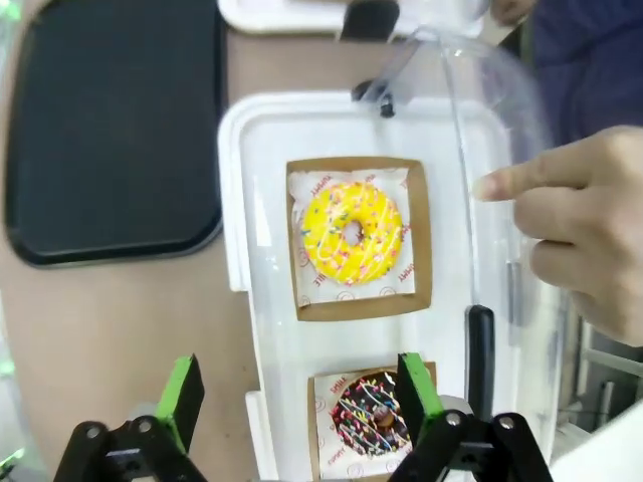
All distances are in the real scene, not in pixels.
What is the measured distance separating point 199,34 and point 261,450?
435mm

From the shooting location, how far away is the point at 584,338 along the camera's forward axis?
1.353 m

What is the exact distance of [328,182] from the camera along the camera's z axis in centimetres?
34.0

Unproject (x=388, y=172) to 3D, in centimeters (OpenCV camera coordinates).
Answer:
(6.5, -7.5, 34.6)

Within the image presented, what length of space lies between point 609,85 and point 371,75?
0.953 ft

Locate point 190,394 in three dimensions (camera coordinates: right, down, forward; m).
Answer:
(-0.048, 0.053, 0.118)

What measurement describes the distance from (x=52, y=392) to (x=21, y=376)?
0.049 meters

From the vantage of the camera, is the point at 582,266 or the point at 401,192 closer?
the point at 582,266

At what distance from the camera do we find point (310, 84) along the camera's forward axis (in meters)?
0.348

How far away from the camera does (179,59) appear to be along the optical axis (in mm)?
326

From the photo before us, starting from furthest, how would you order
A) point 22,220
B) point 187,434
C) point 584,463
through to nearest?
point 584,463, point 22,220, point 187,434

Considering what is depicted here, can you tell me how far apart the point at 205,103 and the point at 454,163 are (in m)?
0.269

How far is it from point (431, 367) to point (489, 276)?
124mm

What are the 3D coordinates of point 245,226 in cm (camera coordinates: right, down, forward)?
(-6.7, -1.9, 31.5)

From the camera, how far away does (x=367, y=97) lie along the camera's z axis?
0.306 m

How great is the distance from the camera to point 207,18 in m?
0.329

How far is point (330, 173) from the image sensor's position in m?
0.337

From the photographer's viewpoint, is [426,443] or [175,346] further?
[175,346]

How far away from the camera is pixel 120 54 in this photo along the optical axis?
0.315 meters

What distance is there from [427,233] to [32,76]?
0.487 m

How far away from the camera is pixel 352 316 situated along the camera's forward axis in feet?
1.070

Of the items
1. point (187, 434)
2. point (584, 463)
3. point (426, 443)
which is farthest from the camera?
point (584, 463)

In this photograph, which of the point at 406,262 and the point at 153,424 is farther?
the point at 406,262
